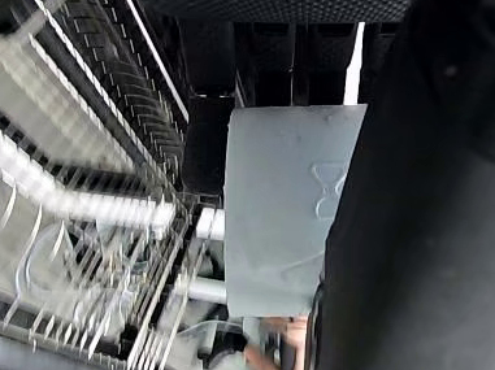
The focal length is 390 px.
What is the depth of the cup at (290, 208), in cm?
10.7
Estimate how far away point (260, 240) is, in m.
0.104
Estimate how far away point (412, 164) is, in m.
0.050
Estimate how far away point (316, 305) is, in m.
0.084
